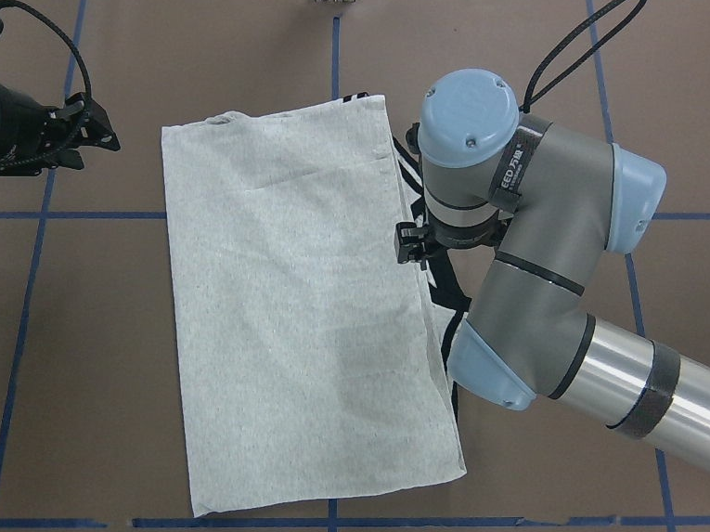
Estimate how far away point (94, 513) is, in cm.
75.8
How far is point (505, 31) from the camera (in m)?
1.018
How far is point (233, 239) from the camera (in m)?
0.883
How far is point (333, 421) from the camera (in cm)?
78.9
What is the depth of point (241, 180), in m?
0.909
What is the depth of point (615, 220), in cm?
48.5
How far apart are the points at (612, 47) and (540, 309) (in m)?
0.696
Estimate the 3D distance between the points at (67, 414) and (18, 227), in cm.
28.0
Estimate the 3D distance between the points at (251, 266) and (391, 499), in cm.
34.7
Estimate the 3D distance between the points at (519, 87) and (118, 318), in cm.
66.6
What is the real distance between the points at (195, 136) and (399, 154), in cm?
29.3
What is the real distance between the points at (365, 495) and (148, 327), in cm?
34.7
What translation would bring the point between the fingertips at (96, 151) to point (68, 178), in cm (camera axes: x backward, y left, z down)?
-17.4, 10.9, 0.0
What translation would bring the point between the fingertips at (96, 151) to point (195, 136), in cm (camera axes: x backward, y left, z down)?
-18.6, -6.8, -6.2
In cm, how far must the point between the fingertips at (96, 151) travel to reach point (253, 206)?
22.0
